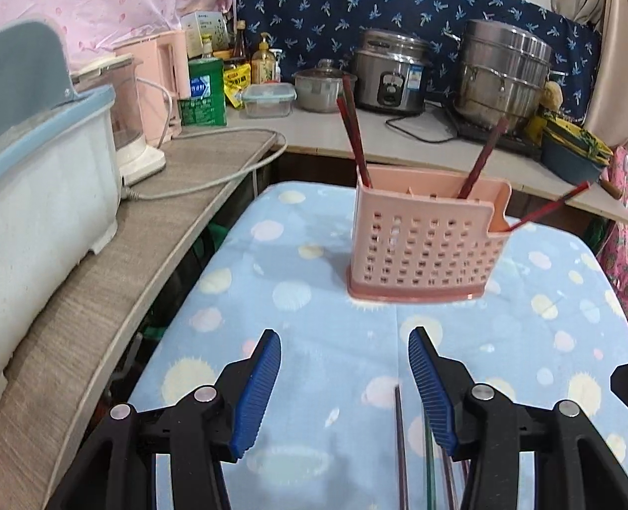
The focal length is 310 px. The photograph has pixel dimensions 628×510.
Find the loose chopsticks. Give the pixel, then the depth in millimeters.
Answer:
[401, 478], 206 millimeters

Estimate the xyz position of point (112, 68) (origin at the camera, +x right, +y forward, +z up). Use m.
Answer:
(-0.332, 0.342, 0.293)

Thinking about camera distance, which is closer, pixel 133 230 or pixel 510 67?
pixel 133 230

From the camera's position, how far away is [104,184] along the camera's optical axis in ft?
0.929

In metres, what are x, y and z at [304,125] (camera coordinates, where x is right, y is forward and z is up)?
(-0.030, 0.727, 0.327)

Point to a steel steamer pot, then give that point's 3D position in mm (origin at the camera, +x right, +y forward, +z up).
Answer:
[503, 73], at (482, 580, 480)

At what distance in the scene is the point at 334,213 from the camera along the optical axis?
0.500 metres

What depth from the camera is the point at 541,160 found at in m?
0.697

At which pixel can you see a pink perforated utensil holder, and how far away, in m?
(421, 241), 0.299 m

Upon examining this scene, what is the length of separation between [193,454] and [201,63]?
73.5cm

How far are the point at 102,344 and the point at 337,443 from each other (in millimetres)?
236

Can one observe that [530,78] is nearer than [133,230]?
No

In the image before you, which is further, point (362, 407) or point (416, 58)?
point (416, 58)

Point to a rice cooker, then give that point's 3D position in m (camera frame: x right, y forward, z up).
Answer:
(392, 76), at (0.211, 0.741, 0.509)

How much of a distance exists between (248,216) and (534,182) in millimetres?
656

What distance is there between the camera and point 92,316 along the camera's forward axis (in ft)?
0.826

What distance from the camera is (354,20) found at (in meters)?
0.863

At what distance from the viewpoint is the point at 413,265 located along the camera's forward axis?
0.323 metres

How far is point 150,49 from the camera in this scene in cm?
43.8

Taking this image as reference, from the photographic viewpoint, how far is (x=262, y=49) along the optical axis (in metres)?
0.855

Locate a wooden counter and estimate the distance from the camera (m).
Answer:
(93, 290), 0.277 m

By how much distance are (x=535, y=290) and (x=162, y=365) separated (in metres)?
0.502
